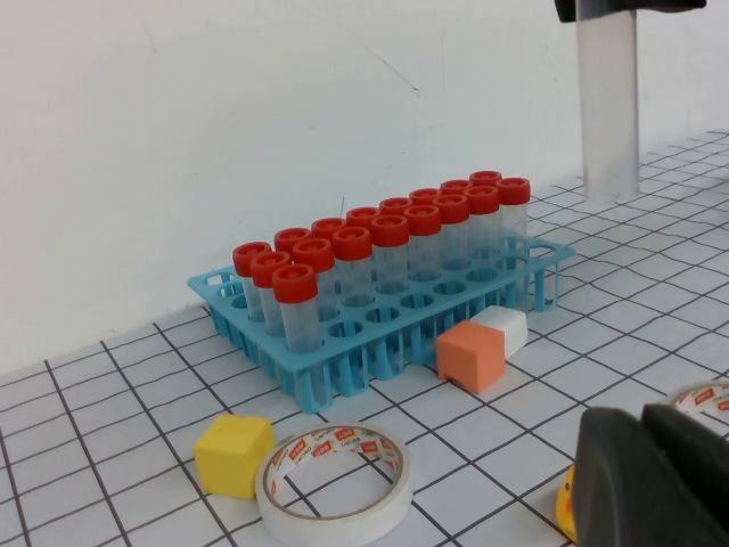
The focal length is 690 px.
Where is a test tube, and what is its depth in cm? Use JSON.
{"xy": [391, 234], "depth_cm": 52.4}
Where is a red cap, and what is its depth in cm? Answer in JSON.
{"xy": [294, 279], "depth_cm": 44.9}
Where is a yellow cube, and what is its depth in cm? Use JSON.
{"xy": [231, 450], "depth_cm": 41.0}
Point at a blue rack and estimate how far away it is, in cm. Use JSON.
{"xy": [370, 341], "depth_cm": 50.4}
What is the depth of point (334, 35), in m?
0.70
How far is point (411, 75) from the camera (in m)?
0.76
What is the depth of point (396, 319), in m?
0.50
